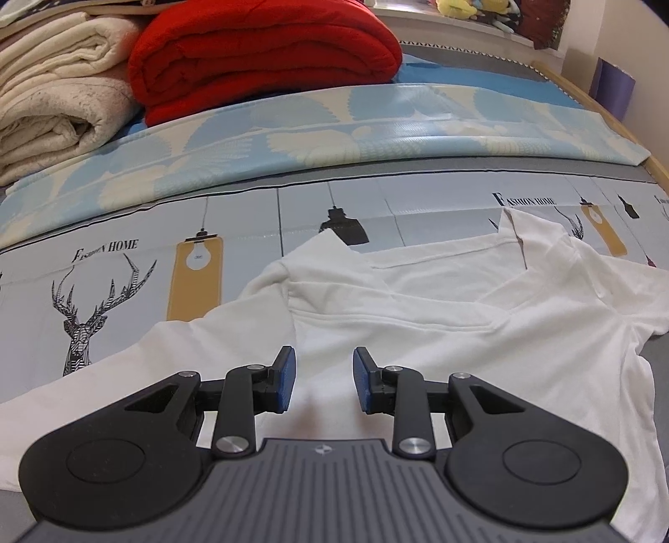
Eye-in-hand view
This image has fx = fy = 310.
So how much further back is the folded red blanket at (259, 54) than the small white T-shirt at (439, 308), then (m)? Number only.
0.179

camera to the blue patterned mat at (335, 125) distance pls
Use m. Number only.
0.475

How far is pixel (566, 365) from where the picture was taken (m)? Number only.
0.232

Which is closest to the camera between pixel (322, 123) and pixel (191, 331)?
pixel (191, 331)

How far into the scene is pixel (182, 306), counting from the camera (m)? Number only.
0.294

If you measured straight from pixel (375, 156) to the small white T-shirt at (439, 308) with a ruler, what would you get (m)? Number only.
0.246

